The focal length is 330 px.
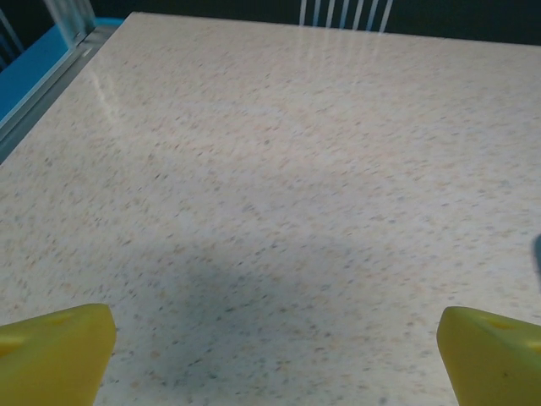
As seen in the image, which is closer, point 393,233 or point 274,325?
point 274,325

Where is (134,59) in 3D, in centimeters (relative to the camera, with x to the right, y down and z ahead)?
(-16.0, -16.8, 38.5)

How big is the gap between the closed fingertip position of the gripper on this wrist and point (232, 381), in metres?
0.11

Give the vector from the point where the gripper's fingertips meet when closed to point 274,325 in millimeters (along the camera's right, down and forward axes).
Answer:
(1, 41, 108)

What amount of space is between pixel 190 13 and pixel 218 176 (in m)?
0.31

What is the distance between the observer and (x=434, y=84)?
37.5cm

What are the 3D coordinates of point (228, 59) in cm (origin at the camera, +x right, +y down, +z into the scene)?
(-5.0, -17.0, 39.1)

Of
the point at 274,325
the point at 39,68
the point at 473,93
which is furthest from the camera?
the point at 39,68

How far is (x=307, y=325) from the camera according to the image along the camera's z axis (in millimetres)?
202

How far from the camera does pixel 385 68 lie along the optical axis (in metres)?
0.39

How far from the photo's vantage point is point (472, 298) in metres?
0.22

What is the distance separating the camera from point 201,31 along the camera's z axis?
0.43 meters

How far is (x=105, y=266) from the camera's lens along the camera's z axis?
0.22m

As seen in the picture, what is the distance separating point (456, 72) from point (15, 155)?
47.2 cm

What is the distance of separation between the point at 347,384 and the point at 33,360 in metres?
0.16

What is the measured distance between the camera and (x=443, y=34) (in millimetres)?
444

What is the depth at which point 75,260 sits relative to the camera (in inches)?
8.78

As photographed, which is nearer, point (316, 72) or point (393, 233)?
point (393, 233)

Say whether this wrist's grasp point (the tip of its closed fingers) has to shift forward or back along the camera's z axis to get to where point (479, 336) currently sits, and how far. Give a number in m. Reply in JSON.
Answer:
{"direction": "back", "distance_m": 0.017}

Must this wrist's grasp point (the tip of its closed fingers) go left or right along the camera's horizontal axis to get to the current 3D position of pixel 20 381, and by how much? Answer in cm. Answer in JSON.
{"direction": "left", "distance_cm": 4.9}

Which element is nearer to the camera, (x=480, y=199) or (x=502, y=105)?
(x=480, y=199)

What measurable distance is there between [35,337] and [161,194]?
0.20 metres

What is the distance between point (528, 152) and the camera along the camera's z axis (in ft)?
1.01

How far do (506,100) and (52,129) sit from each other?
1.541ft

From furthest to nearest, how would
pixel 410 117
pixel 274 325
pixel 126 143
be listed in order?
pixel 410 117 > pixel 126 143 > pixel 274 325

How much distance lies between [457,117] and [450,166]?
0.255ft

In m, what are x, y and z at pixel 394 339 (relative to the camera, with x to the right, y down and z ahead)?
(0.075, 0.083, 0.197)
